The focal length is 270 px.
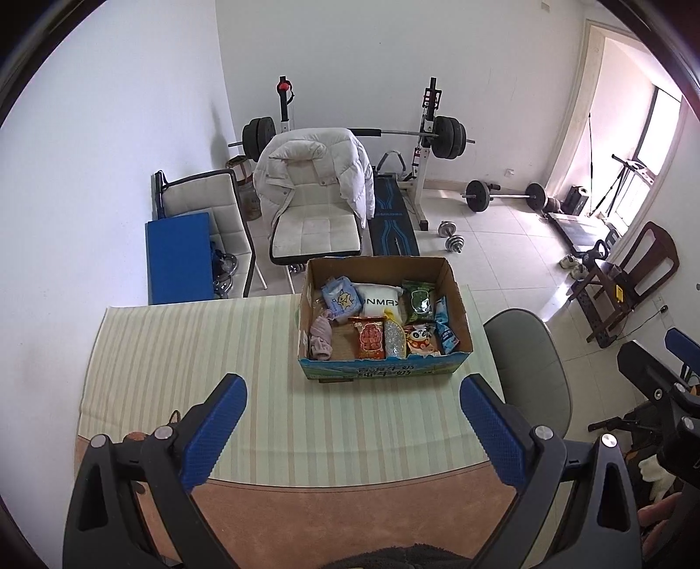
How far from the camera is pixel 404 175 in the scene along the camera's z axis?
2.041m

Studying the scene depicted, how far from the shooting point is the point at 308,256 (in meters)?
1.194

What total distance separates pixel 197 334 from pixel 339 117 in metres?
1.828

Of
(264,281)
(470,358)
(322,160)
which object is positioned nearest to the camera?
(470,358)

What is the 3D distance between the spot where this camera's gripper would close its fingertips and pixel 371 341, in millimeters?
431

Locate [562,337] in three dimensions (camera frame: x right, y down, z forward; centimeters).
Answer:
(139.4, 26.9, 135.3)

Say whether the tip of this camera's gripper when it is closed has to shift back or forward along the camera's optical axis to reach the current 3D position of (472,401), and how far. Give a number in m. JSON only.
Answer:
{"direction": "back", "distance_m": 0.032}

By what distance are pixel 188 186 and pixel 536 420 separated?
140.0cm

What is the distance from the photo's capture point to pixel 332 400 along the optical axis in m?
0.530

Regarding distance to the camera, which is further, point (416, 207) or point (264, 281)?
point (416, 207)

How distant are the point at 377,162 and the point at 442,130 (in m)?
0.639

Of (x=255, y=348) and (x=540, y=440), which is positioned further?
(x=255, y=348)

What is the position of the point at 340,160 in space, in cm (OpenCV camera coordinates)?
(-4.9, -66.5, 119.5)

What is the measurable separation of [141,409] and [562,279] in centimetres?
252.7

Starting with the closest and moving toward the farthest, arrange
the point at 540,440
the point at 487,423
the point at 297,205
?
the point at 540,440 → the point at 487,423 → the point at 297,205

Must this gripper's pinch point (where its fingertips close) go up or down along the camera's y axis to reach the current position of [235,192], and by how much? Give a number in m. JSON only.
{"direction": "up", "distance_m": 0.465}

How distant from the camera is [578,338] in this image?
1.343m

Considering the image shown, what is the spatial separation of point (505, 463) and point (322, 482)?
48.1cm

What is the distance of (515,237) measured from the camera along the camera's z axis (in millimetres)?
1891

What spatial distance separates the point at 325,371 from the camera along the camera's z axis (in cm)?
50.3

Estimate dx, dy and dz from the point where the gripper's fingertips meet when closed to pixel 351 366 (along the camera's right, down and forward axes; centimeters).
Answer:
(0.3, 9.2, 35.0)

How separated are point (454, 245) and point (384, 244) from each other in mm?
504

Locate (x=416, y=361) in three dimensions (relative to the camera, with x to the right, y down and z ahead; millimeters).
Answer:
(121, 119, 475)

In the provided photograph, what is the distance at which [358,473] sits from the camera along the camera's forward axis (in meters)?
0.440

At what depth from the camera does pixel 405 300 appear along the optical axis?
0.660m

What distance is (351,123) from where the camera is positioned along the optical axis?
1.740 metres

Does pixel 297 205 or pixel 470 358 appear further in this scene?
pixel 297 205
